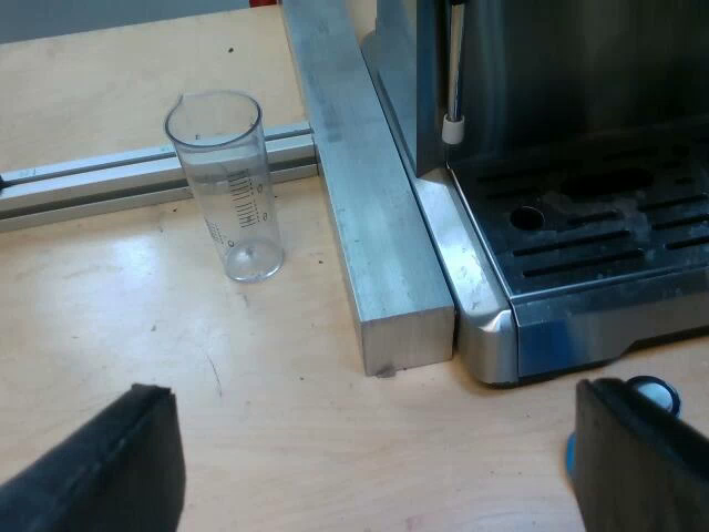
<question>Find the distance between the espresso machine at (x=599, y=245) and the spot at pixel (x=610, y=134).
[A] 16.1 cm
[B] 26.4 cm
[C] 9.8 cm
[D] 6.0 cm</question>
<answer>C</answer>
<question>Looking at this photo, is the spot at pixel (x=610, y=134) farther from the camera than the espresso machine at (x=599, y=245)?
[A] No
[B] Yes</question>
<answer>B</answer>
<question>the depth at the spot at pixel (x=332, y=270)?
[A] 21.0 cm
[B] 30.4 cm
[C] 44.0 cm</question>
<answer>C</answer>
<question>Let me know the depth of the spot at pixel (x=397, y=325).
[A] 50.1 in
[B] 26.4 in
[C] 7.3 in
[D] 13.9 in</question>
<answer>D</answer>
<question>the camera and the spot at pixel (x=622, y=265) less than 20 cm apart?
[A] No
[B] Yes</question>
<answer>A</answer>
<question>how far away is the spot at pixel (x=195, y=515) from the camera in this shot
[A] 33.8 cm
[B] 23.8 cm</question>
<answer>A</answer>
